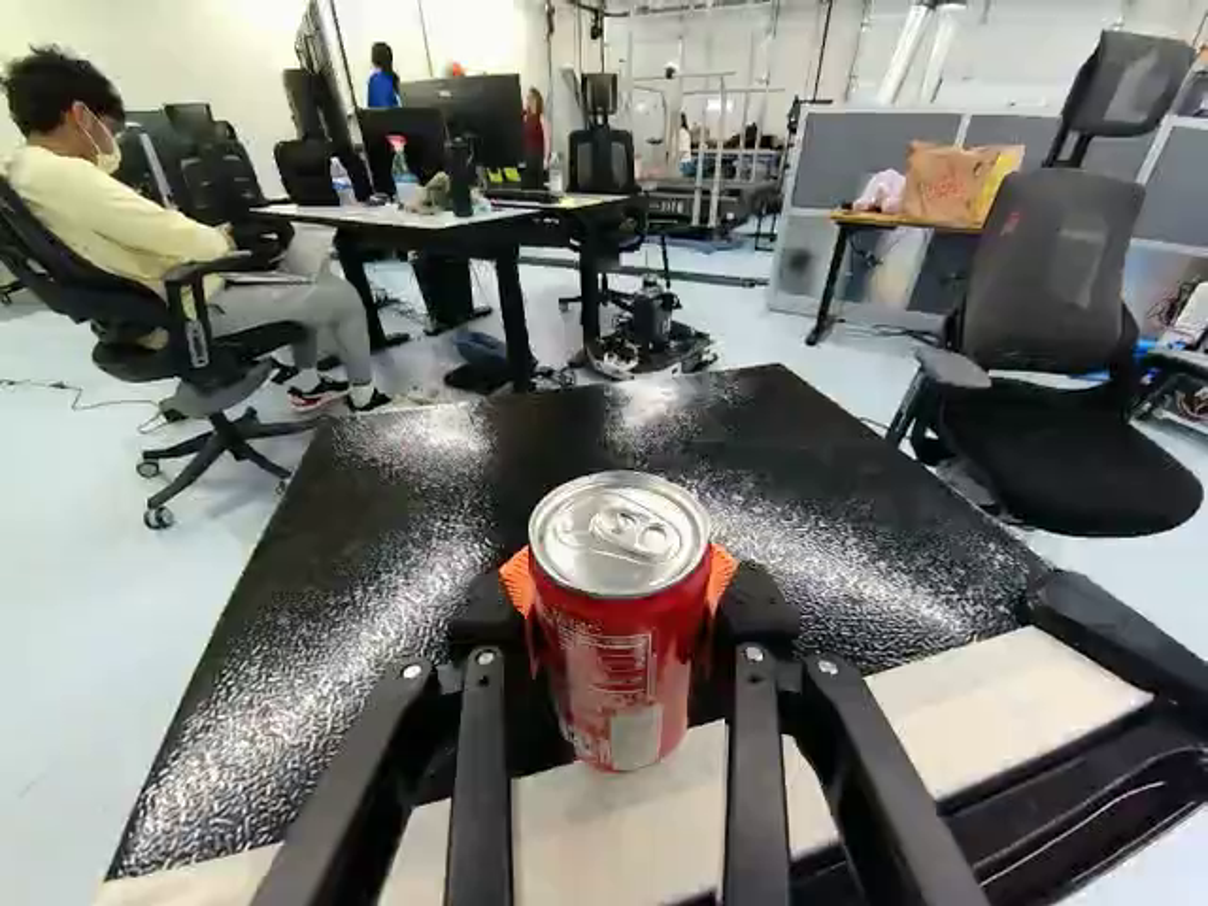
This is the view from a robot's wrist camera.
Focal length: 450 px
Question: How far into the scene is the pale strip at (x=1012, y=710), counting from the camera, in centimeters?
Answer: Approximately 19.5 centimeters.

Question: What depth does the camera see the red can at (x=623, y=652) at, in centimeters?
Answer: Around 12.6 centimeters.

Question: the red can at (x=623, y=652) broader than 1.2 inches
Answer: Yes.

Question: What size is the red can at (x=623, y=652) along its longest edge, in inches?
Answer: close to 4.2 inches

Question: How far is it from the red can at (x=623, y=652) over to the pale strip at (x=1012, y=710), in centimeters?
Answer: They're about 19.4 centimeters apart.

